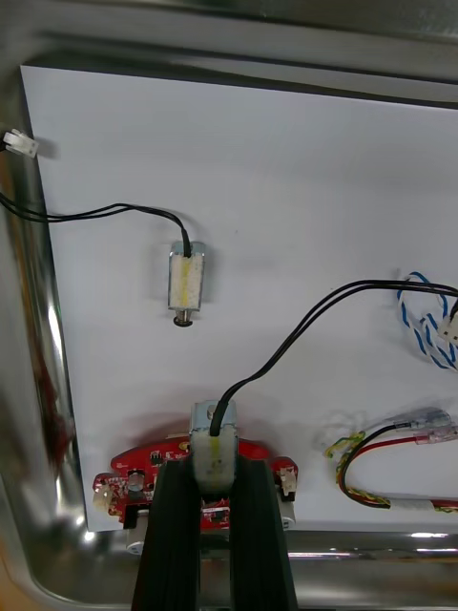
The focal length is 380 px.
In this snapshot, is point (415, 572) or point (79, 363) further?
point (415, 572)

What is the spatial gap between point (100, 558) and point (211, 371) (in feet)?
0.419

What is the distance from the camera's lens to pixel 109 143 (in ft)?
0.352

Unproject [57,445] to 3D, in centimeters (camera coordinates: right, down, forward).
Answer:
(-7.0, 6.4, 16.0)

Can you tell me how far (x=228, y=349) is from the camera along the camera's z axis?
14.5 cm

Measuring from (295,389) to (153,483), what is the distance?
2.92 inches

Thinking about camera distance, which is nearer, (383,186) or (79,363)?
(383,186)

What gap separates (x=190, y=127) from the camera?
0.106 m

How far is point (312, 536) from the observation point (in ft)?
0.677

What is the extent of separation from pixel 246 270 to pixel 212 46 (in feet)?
0.218

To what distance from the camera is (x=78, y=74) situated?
0.321 ft

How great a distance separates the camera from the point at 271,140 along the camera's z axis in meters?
0.109

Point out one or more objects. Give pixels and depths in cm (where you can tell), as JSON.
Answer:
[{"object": "red circuit board", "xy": [118, 482], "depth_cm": 16.3}, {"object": "small white plug", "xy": [19, 144], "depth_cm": 10.2}, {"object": "white liner", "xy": [287, 163], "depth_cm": 11.3}, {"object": "black cable", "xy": [282, 349]}]

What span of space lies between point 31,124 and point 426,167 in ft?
0.383

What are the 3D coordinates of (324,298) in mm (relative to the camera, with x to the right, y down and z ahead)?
(38, 1, 136)

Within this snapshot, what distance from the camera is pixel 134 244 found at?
0.403 feet

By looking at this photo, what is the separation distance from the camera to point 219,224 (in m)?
0.121

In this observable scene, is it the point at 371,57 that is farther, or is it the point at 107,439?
the point at 107,439
